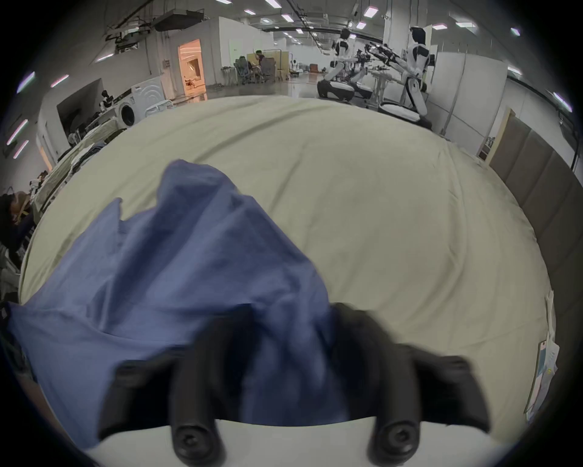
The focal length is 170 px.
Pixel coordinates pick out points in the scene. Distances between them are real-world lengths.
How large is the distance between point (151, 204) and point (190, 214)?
95 mm

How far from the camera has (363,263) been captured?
5.12 inches

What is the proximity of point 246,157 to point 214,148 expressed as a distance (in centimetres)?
7.2

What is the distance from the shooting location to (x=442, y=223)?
162 mm

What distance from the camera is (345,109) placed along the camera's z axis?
0.457 metres

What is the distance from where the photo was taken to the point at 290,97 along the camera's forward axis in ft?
1.750

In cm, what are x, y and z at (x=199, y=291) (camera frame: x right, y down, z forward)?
(-5.6, 3.5, 9.3)

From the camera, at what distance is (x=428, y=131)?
48.8cm

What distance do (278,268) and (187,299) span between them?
0.062m

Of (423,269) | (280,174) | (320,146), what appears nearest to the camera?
(423,269)

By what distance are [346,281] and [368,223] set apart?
66 mm

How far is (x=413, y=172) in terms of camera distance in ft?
0.747

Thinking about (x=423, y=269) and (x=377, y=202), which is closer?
(x=423, y=269)

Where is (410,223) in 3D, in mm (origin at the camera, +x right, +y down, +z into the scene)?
(129, -12, 159)

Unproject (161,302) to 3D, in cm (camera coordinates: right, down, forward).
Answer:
(-8.4, 4.4, 8.6)

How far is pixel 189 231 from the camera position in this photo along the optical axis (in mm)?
122

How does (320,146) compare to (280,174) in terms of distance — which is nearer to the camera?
(280,174)

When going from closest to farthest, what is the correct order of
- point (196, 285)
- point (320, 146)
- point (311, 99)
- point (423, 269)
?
1. point (196, 285)
2. point (423, 269)
3. point (320, 146)
4. point (311, 99)

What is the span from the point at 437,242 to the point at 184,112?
2.703ft

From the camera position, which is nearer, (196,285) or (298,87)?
(196,285)

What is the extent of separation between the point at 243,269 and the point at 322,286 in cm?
5.1

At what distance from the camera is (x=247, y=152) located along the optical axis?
231 millimetres

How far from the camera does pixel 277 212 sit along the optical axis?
0.159 metres
